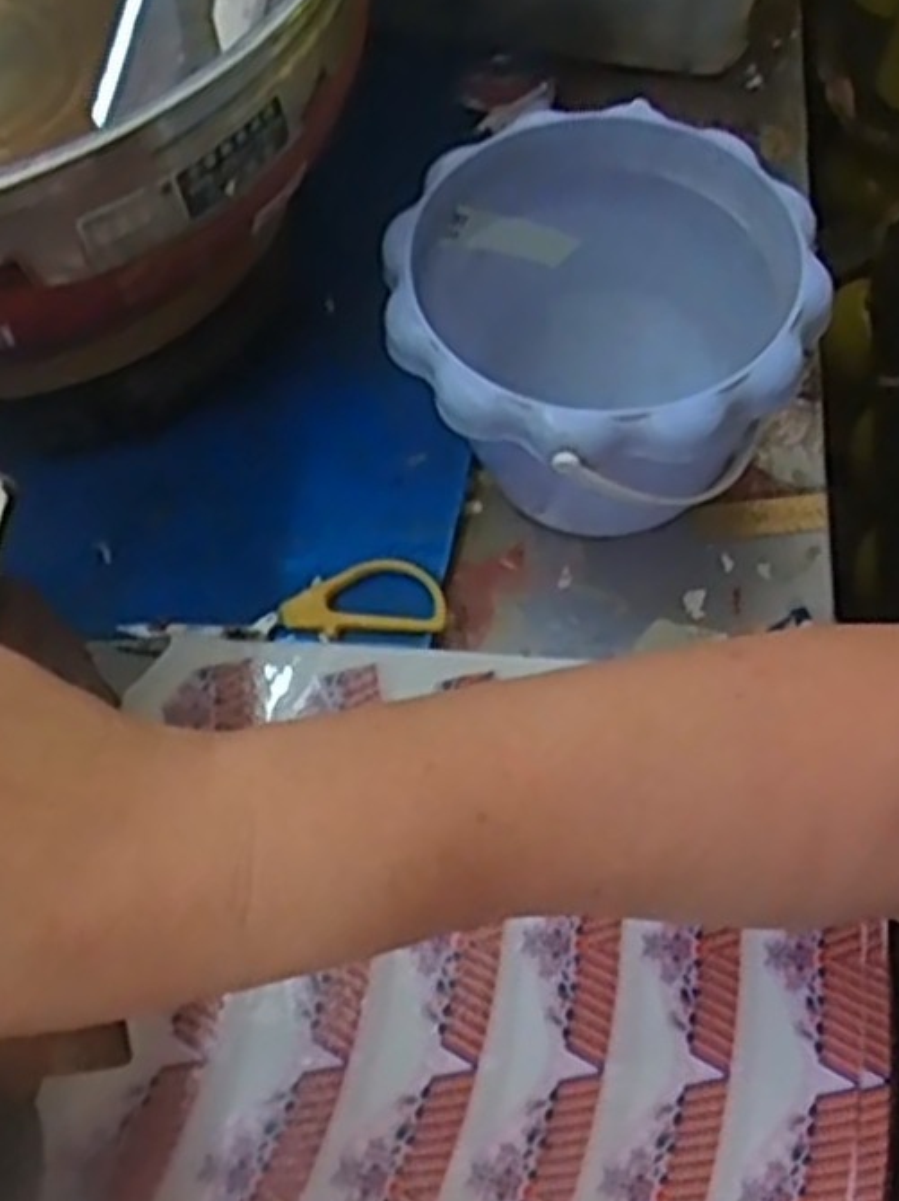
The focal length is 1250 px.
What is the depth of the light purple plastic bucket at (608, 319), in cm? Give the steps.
Edges: (383, 319), (828, 319)
Real span ≈ 17.6 cm
Apparent span = 828 − 383 = 445 px
Distance = focal length × real span ÷ apparent span = 1250 × 17.6 ÷ 445 = 49.4 cm
